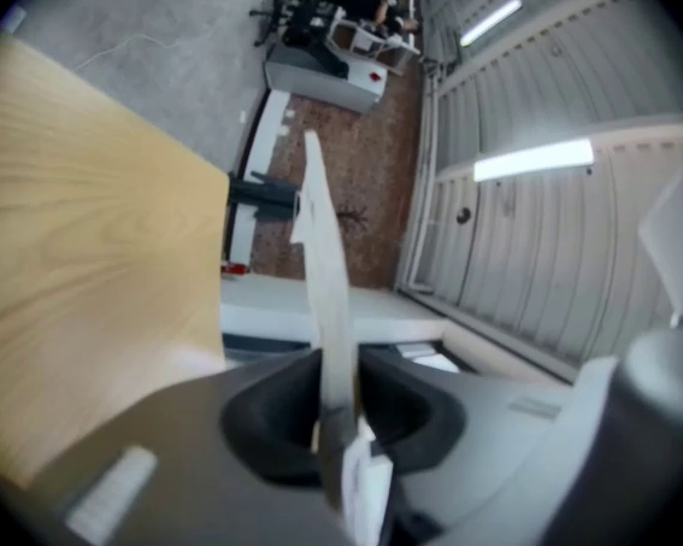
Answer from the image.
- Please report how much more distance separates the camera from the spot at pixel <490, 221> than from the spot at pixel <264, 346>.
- About 0.37 m.
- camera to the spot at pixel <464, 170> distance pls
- About 1.93 m.
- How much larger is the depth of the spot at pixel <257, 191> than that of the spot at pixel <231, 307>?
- About 0.61 m.
